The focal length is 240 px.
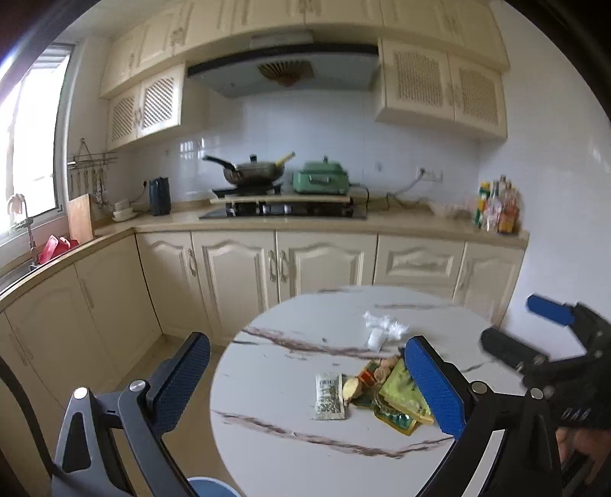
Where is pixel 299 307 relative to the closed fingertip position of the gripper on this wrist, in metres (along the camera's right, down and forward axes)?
(-0.016, 0.047, 0.370)

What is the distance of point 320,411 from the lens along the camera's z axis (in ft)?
0.869

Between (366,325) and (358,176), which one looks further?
(358,176)

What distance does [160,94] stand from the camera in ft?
3.161

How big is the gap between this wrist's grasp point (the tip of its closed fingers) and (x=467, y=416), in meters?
0.093

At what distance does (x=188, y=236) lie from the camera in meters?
1.006

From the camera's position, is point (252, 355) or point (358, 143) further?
point (358, 143)

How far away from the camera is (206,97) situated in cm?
118.6

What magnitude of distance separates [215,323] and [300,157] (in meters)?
1.058

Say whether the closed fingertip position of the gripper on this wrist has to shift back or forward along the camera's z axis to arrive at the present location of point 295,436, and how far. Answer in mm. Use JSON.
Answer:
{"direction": "forward", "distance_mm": 100}

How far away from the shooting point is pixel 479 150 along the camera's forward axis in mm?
1166

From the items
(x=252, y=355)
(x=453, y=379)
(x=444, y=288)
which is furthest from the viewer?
(x=444, y=288)

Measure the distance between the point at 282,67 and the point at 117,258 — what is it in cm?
120.2

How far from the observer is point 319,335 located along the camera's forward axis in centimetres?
41.2

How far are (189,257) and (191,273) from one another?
82 millimetres

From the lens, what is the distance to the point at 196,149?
1.362 meters

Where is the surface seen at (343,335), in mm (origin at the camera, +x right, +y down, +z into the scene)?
(63, 119, 412)

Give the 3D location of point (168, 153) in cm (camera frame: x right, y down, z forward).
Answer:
(-99.2, -81.0, 137.8)

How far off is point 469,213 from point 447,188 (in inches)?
9.89

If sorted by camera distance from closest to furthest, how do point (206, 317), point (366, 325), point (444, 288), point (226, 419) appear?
point (226, 419) < point (366, 325) < point (444, 288) < point (206, 317)

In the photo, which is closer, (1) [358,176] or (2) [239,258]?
(2) [239,258]

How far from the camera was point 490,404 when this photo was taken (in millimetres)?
54

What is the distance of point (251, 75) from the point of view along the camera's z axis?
2.988ft

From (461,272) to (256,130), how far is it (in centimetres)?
138.4

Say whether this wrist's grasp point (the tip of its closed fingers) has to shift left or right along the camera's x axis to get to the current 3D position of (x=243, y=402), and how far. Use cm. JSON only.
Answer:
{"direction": "left", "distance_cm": 8.4}

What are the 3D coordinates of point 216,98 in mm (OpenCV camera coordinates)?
(-603, -1117, 1222)

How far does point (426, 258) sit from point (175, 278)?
46.55 inches
